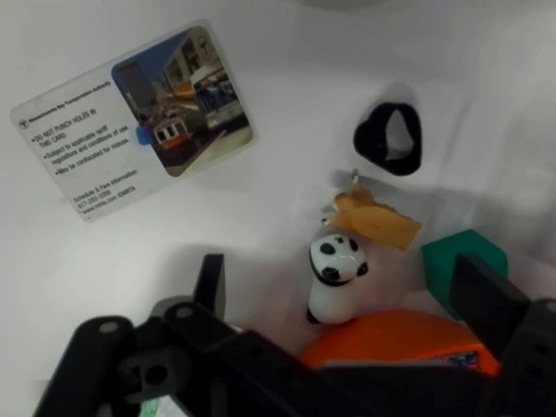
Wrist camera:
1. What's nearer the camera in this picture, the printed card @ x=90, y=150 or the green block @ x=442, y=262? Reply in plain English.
The printed card.
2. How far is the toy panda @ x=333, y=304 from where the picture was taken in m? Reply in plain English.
It's about 0.211 m away.
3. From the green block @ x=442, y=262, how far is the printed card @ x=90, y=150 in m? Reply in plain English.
It's about 0.169 m.
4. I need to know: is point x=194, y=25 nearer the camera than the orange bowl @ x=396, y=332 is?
Yes
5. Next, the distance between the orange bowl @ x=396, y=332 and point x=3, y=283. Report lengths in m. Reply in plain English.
~0.185 m
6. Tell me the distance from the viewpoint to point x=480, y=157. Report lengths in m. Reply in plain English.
That's 0.209 m.
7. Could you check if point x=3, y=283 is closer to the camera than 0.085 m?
No
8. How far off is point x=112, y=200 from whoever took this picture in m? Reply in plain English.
Around 0.183 m.
